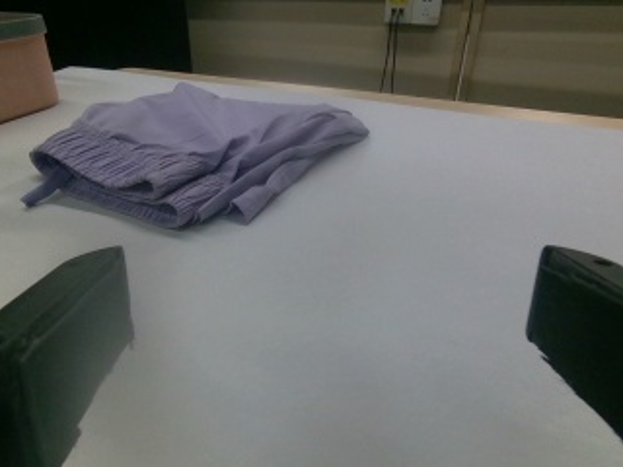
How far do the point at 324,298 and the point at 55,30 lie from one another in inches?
51.05

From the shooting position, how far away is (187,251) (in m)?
0.232

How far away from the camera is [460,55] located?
1349mm

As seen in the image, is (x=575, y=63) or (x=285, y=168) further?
(x=575, y=63)

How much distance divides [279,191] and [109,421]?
173 mm

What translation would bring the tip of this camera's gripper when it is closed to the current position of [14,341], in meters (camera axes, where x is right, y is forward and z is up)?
(-0.043, -0.057, -0.008)

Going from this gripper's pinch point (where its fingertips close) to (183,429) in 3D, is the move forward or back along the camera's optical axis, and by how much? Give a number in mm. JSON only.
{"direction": "forward", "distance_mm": 33}

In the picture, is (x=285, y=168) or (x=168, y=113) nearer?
(x=285, y=168)

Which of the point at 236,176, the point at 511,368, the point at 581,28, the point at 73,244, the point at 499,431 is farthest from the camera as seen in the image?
the point at 581,28

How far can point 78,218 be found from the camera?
26.0cm

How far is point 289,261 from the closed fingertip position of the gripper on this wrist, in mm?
113

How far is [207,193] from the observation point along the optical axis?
0.256m

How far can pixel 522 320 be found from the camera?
19.0cm

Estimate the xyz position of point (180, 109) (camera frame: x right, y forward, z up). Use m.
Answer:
(-0.109, 0.344, 0.102)

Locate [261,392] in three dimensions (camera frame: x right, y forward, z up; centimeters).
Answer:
(-1.9, 15.9, -6.0)

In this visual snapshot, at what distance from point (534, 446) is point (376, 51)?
1.428 m

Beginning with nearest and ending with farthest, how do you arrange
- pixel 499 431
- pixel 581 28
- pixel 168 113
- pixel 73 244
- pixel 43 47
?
pixel 499 431 < pixel 73 244 < pixel 168 113 < pixel 43 47 < pixel 581 28

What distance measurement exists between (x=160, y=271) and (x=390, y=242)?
12.5 cm

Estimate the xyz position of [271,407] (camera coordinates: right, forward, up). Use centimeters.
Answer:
(-1.5, 15.4, -6.4)

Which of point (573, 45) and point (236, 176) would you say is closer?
point (236, 176)

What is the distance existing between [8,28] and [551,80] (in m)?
1.380

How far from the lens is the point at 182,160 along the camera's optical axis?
26.3 centimetres

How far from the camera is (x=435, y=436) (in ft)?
0.477

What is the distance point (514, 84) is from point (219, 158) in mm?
1329

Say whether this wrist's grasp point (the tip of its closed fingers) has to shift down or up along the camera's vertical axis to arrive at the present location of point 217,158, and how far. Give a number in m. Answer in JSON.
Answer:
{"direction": "up", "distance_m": 0.057}

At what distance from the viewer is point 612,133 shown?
14.41 inches

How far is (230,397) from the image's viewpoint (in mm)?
157
